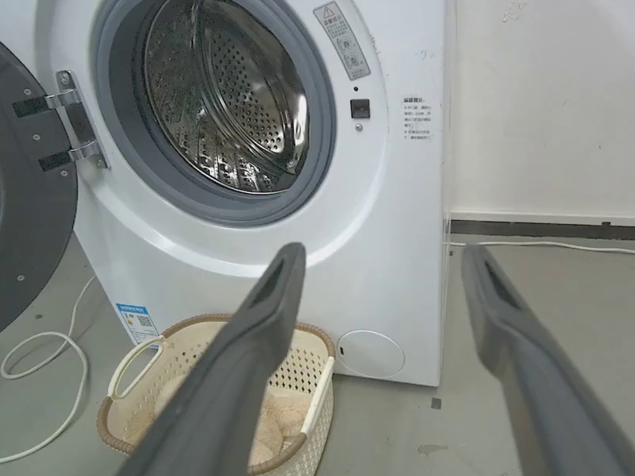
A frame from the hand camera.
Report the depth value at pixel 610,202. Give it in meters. Roughly 0.868 m.
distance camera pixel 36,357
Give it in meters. Roughly 0.912 m.
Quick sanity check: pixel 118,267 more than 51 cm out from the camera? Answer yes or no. Yes.
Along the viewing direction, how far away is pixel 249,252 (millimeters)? Roughly 618 mm.
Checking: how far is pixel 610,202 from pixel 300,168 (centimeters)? Roughly 81.0 cm.
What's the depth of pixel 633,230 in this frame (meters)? Roughly 0.877 m.
